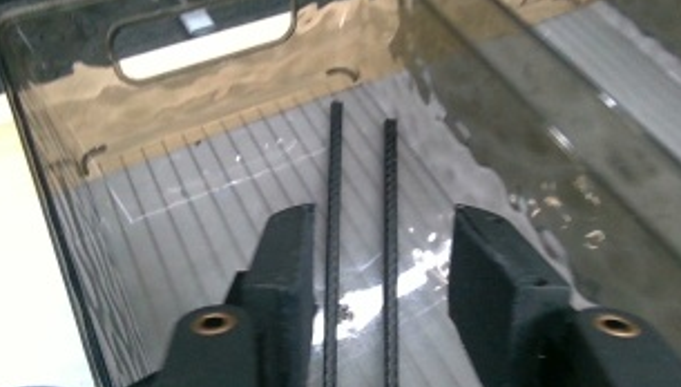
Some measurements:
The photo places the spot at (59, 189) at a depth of 6.0 inches.
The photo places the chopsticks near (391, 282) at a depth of 8.1 inches.
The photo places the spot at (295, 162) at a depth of 9.4 inches.
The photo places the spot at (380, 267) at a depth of 8.3 inches.
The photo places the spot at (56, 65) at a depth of 7.7 inches.
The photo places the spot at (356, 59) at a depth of 10.5 inches.
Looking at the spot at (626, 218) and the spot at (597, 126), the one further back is the spot at (597, 126).
